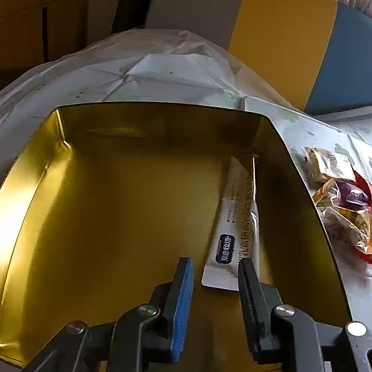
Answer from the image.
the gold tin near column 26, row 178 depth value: 21.6 cm
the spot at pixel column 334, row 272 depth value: 14.6 cm
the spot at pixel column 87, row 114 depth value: 28.3 cm
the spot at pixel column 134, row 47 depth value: 64.4 cm
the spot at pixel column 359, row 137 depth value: 69.2 cm
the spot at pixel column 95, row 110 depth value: 28.1 cm
